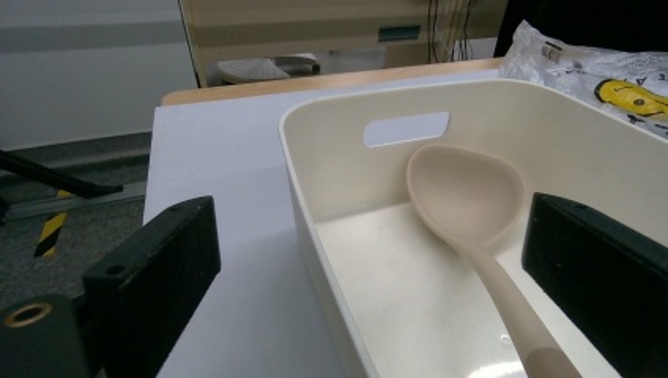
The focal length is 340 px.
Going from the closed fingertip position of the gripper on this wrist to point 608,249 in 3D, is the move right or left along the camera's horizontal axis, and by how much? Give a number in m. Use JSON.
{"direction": "right", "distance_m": 0.047}

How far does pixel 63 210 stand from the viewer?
111.9cm

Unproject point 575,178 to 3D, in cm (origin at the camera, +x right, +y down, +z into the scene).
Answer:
(16.7, -0.7, 23.2)

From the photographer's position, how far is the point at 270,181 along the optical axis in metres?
0.302

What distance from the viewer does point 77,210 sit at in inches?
44.09

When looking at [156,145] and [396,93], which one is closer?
[396,93]

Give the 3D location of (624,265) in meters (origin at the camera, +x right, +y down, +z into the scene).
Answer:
(0.058, 0.015, 0.068)

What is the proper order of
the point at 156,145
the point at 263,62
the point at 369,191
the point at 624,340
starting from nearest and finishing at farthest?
the point at 624,340 < the point at 369,191 < the point at 156,145 < the point at 263,62

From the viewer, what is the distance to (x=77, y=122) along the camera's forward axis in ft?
4.184

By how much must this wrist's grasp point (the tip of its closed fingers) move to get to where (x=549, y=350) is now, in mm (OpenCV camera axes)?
(65, 50, 6)

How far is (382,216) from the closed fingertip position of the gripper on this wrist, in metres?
0.159

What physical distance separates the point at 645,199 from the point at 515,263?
0.081 m

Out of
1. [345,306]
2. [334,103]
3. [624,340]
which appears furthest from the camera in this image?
[334,103]

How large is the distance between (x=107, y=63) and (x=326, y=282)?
1.415 meters

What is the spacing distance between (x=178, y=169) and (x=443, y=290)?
0.246 m

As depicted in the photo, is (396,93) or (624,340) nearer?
(624,340)

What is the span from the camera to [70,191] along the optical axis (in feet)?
3.658

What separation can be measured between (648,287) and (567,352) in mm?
162

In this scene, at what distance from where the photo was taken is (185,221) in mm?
76

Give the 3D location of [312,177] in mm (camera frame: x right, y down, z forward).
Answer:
(-14, -8, 238)

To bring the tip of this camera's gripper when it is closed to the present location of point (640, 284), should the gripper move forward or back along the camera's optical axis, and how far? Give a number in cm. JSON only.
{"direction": "back", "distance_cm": 4.8}

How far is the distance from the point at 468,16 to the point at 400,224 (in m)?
1.651

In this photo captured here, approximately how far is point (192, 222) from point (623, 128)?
245 mm

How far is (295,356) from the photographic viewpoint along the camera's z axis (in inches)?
7.29

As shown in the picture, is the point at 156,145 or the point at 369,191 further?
the point at 156,145

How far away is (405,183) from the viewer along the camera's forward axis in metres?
0.272

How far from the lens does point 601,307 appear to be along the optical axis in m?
0.074
